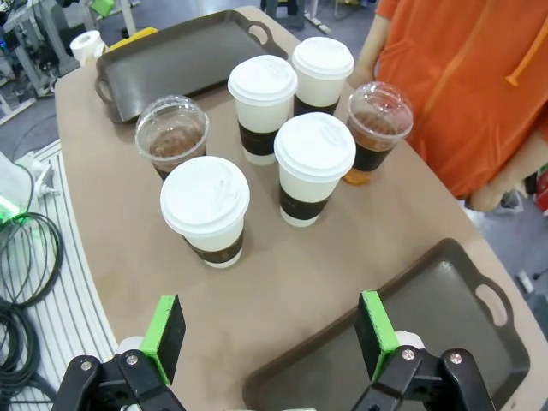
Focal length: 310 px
Determine whether the white lid @ (314, 145) is wider than 210 millimetres. no
Distance of the white cup @ (204, 196) from the lens? around 289 millimetres
distance from camera to the white lid @ (314, 145)? around 323 millimetres
